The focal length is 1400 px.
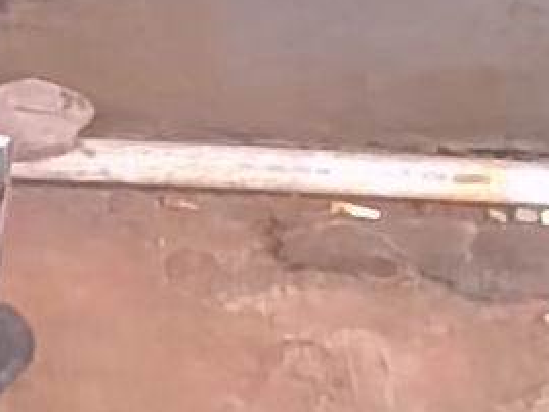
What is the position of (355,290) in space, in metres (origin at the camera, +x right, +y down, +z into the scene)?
(0.078, 0.081, 1.361)

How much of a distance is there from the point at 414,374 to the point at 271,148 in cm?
25.4

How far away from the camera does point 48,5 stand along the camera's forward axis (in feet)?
3.852

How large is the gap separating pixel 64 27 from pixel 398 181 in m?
0.368

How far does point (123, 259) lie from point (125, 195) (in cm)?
6.1

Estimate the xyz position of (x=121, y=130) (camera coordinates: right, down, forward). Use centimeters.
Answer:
(-14.4, -7.2, 132.2)

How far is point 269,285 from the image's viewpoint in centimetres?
136.3

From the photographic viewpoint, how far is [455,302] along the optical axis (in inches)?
53.66

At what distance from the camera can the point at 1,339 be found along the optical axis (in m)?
1.304

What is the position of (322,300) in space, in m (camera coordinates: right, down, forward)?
(0.046, 0.091, 1.360)

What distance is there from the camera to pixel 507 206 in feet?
4.512

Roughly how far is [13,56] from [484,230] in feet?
1.585

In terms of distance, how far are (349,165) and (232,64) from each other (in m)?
0.187

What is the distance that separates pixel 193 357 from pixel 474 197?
0.313 meters

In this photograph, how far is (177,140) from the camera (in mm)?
1328

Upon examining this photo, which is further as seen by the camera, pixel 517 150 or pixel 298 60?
pixel 517 150

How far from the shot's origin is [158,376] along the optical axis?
1.328 metres

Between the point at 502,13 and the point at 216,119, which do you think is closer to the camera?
the point at 502,13

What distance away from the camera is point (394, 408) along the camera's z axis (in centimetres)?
132.9

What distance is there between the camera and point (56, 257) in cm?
134.6

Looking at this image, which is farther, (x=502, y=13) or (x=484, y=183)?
(x=484, y=183)
